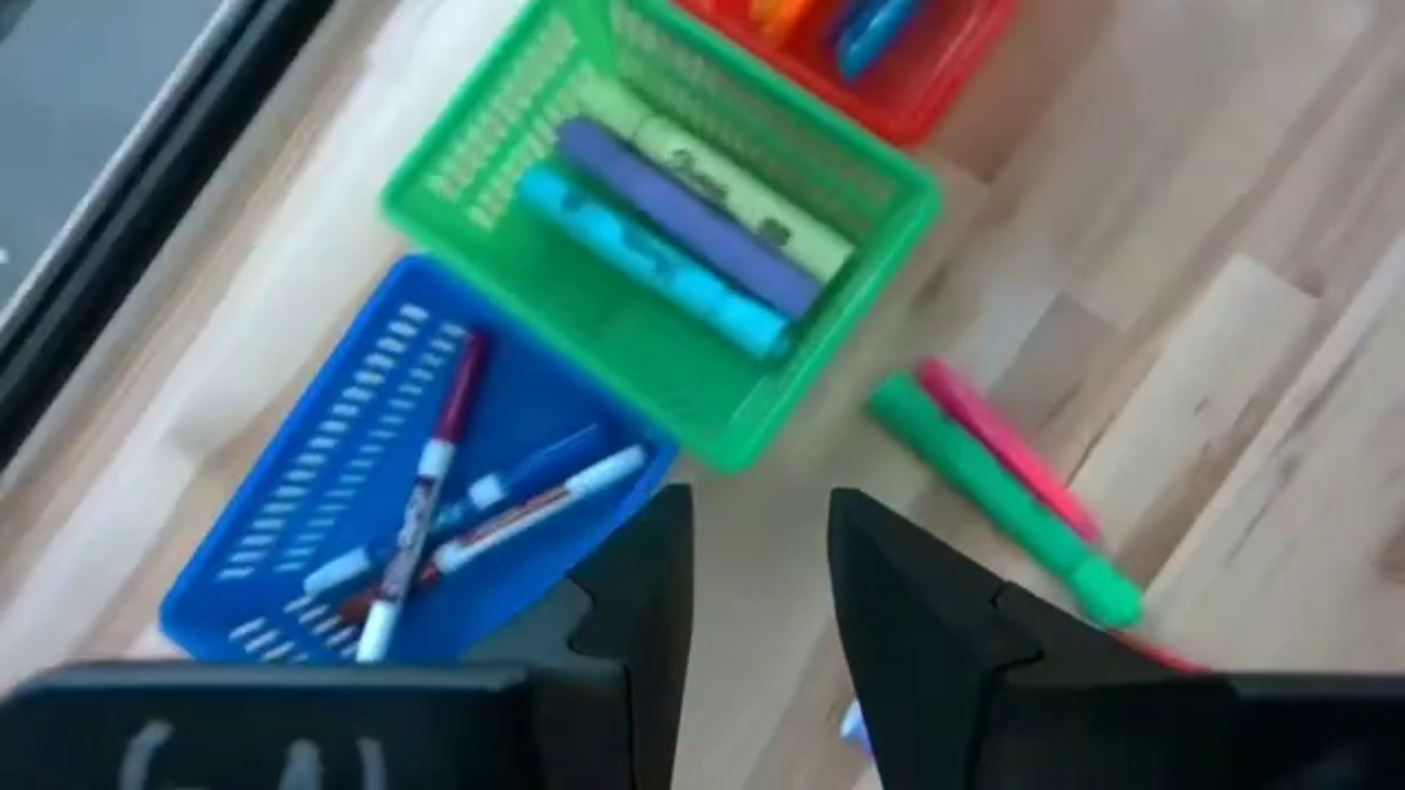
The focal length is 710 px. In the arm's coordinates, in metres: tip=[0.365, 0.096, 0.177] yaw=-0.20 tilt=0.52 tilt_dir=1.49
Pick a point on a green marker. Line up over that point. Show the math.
Green marker: at (999, 494)
Going straight down, the gripper lands at: (765, 524)
Error right in the picture ≈ 0.084 m
Error up in the picture ≈ 0.010 m
Picture right, in the arm's axes = (cos(yaw), sin(yaw)) = (cos(-0.20), sin(-0.20)) = (0.980, -0.199)
Picture up, in the arm's axes = (-sin(yaw), cos(yaw)) = (0.199, 0.980)
Move = error right × picture right + error up × picture up = 0.084 × (0.980, -0.199) + 0.010 × (0.199, 0.980) = (0.084, -0.007) m
Goal = tip + move = (0.365, 0.096) + (0.084, -0.007) = (0.449, 0.089) m
Distance to move = √(0.084² + (-0.007)²) = 0.084 m
Lined up before the move (within 0.02 m)? 0.084 ≥ 0.02, so no
